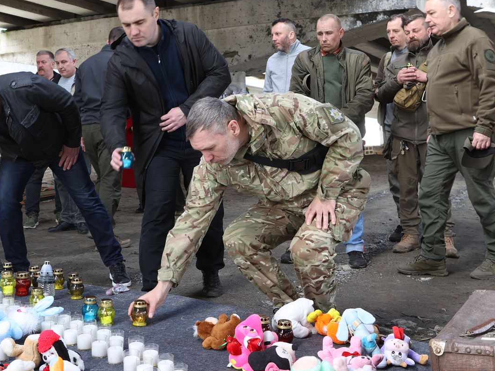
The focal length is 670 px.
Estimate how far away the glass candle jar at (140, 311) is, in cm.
320.7
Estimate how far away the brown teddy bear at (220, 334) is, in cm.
295.3
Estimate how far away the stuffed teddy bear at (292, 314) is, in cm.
297.9
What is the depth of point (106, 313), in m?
3.301
